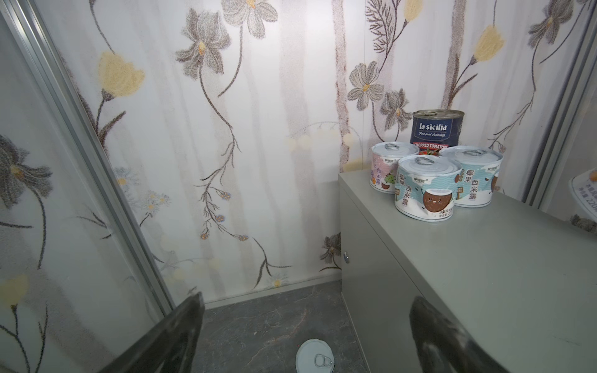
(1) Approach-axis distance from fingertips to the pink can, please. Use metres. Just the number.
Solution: 0.262
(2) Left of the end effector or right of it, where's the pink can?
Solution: right
